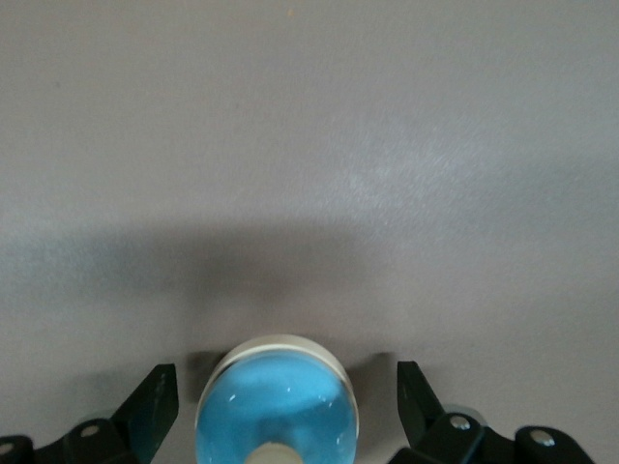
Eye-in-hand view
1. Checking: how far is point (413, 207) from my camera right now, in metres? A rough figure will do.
0.15 m
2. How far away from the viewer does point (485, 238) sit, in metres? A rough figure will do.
0.15 m
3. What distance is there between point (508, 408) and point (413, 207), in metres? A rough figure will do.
0.09 m
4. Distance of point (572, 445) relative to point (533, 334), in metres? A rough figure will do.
0.07 m
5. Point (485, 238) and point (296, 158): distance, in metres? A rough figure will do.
0.08 m
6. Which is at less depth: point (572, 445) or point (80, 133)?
point (572, 445)
